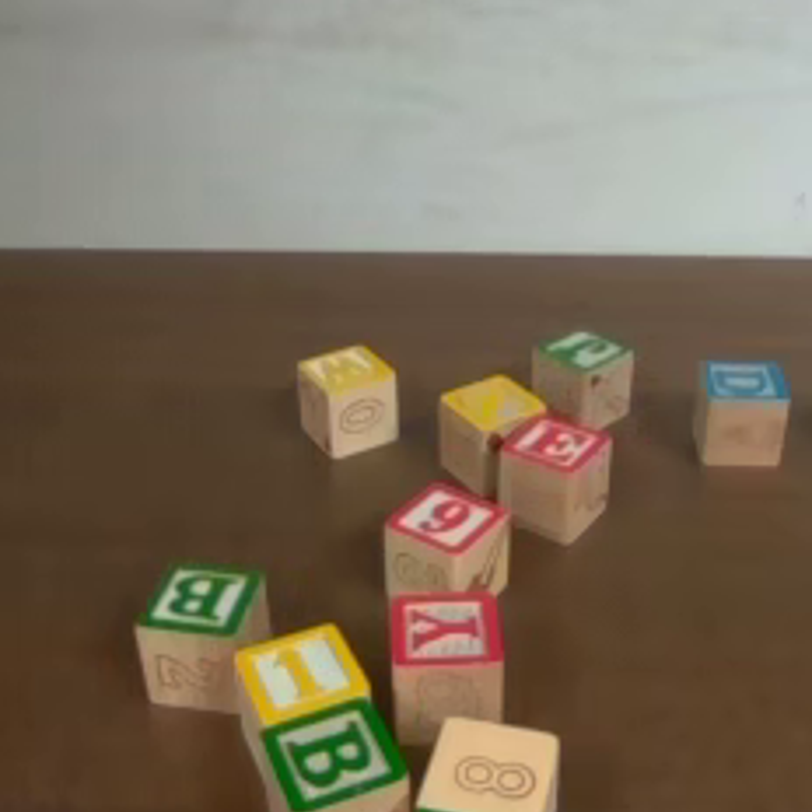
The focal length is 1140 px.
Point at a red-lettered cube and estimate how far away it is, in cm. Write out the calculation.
Pixel: (446, 537)
Edge pixels: (386, 539), (509, 539)
Apparent size = 509 - 386 = 123 px
Real size ~ 3.9 cm
Depth = focal length * real size / apparent size = 1140 * 3.9 / 123 = 36.1 cm
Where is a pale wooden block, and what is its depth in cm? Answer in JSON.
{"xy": [491, 771], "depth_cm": 27.4}
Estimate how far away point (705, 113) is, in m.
0.577
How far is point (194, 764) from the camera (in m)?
0.317
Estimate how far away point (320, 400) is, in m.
0.447
